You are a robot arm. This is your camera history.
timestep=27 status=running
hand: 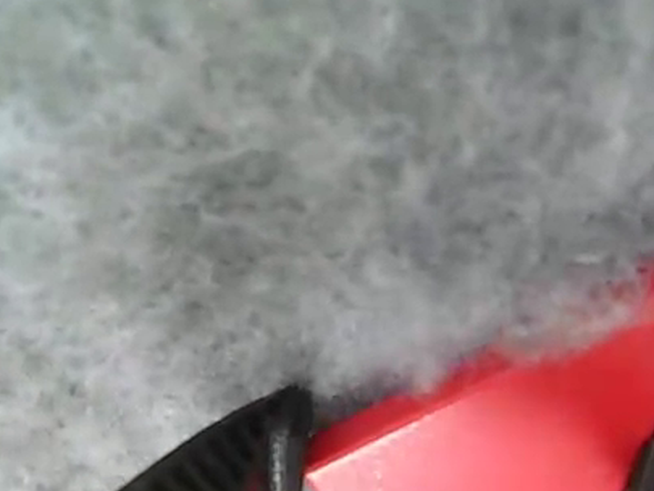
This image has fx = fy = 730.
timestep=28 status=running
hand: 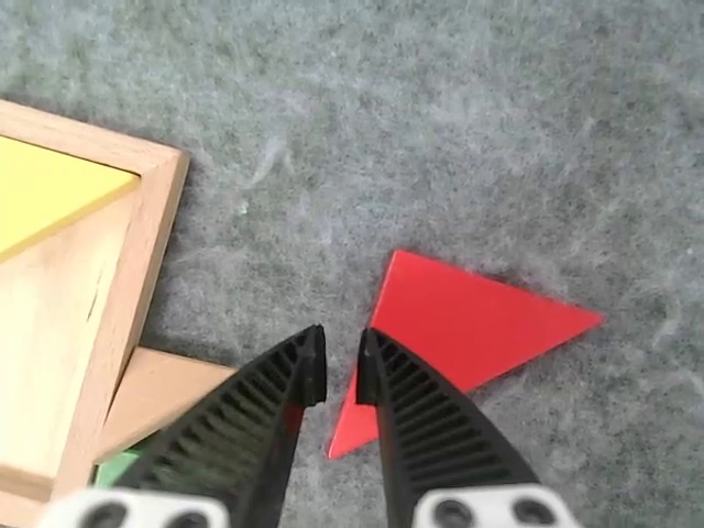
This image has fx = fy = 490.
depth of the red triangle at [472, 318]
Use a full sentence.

The red triangle at [472, 318] is at a depth of 0.153 m.

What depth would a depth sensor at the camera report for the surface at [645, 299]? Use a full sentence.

The distance between the lens and the surface at [645, 299] is 0.160 m.

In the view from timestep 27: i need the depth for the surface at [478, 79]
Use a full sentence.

The distance from the camera to the surface at [478, 79] is 0.089 m.

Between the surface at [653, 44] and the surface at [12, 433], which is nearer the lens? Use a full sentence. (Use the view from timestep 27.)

Between the surface at [12, 433] and the surface at [653, 44], the one that comes first in depth is the surface at [653, 44].

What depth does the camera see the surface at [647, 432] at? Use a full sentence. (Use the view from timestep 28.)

Looking through the camera, the surface at [647, 432] is about 0.160 m away.

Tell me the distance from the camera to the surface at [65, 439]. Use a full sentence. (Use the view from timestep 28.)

Measured from the camera, the surface at [65, 439] is 0.155 m away.

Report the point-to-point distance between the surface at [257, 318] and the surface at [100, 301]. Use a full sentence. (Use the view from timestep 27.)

A straight line from the surface at [257, 318] to the surface at [100, 301] would be 0.022 m long.

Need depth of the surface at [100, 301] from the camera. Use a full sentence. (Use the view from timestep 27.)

The surface at [100, 301] is at a depth of 0.104 m.

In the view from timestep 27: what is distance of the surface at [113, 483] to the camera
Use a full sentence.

From the lens, the surface at [113, 483] is about 0.117 m away.

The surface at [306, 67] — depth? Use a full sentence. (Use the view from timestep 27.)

Measured from the camera, the surface at [306, 67] is 0.089 m away.

